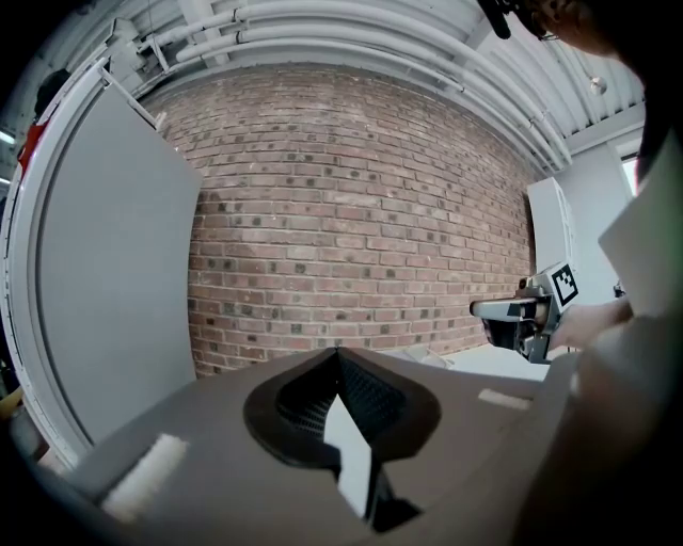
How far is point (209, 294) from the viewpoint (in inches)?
21.72

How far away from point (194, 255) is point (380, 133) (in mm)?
1037

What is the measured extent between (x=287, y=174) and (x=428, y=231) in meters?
0.67

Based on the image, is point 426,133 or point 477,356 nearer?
point 477,356

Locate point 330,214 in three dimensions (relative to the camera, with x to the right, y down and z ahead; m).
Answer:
(-0.035, -0.225, 0.619)

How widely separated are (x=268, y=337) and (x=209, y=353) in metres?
0.30

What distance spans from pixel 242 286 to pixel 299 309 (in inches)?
9.51

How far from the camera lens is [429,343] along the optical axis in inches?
27.09

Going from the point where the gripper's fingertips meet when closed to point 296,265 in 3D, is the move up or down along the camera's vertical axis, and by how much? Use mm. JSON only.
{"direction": "up", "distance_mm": 77}

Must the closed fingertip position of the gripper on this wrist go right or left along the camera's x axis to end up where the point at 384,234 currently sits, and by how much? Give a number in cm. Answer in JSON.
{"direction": "right", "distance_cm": 18.2}

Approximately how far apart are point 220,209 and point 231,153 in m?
0.29

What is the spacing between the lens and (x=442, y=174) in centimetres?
70.4

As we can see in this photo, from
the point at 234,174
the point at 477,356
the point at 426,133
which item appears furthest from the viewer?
the point at 426,133

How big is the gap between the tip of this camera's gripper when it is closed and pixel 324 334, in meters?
0.55

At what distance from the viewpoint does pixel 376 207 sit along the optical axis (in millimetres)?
646

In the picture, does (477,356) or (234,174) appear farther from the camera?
(477,356)

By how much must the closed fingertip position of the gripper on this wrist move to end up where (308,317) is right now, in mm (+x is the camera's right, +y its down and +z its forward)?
(-126, 127, 499)

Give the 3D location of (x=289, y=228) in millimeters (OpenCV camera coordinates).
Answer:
(-191, -165, 598)

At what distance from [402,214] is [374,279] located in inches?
12.56

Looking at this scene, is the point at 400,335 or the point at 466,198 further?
the point at 466,198

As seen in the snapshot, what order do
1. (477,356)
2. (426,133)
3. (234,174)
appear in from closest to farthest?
1. (234,174)
2. (477,356)
3. (426,133)

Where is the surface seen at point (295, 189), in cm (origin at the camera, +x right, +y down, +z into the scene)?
(-17.9, -33.3, 60.0)

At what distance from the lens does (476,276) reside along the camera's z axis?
28.79 inches

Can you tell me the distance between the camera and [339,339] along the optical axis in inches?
24.66

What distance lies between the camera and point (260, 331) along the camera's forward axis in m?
0.58

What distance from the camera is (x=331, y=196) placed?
2.034 feet

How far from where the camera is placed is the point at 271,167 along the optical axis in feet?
1.92
